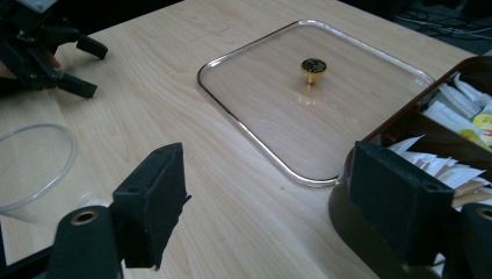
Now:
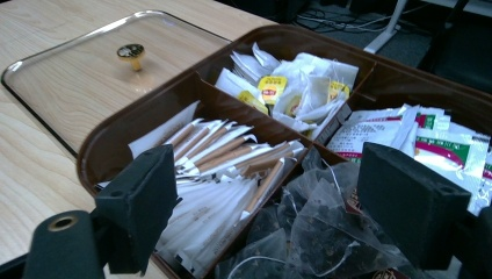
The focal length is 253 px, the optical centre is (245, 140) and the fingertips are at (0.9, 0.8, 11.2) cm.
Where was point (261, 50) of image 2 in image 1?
[463, 81]
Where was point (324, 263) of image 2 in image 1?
out of view
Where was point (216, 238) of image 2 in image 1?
out of view
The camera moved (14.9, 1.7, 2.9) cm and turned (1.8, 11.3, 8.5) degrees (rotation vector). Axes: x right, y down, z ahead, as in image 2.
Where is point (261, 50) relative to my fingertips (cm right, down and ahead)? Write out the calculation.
In image 1: (463, 81)
Lens distortion: small
Corrected for the turn = (463, 81) rotated by (-1.8, -11.3, -8.5) degrees = (378, 72)
Parallax in x = 378 - 261 = 117 px
Pixels from centre = 378 - 245 = 133 px
Depth = (focal length * move right - pixels from centre * move ahead) / parallax = (253 * 14.9 - 133 * 2.9) / 117 = (3769.7 - 385.7) / 117 = 3384 / 117 = 28.9 cm
Right of the camera = (x - centre x) * depth / focal length = (261 - 245) * 28.9 / 253 = 1.8 cm
Down from the camera = (y - centre y) * depth / focal length = (50 - 140) * 28.9 / 253 = -10.3 cm
From the fingertips = (right, down, depth) - fingertips = (1.8, -10.3, 28.9) - (0.9, 0.8, 11.2) = (0.9, -11.1, 17.7) cm
Between the fingers? no
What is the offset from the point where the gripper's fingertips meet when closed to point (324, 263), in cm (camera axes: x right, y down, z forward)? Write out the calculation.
In image 1: out of view, so can't triangulate
Depth ≈ 13.1 cm
Right of the camera = (x - centre x) * depth / focal length = (324 - 245) * 13.1 / 253 = 4.1 cm
Down from the camera = (y - centre y) * depth / focal length = (263 - 140) * 13.1 / 253 = 6.4 cm
From the fingertips = (right, down, depth) - fingertips = (4.1, 6.4, 13.1) - (0.9, 0.8, 11.2) = (3.2, 5.6, 1.9) cm
Between the fingers? no
